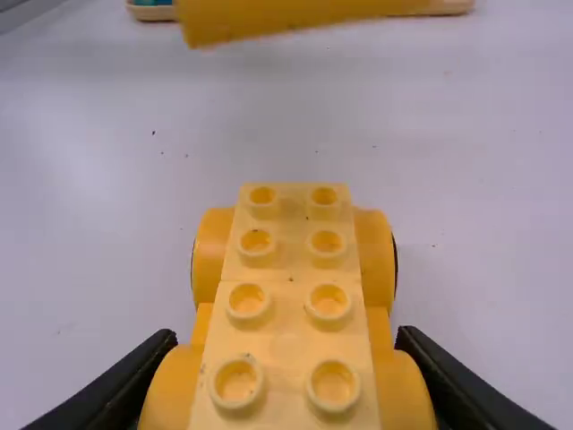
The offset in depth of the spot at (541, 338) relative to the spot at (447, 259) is -2.4 centimeters.
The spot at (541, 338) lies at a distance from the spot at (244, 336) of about 9.7 centimeters.
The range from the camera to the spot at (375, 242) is 9.6 centimeters.
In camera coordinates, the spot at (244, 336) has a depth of 6.7 centimeters.
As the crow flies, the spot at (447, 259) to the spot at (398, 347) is 5.3 centimeters.
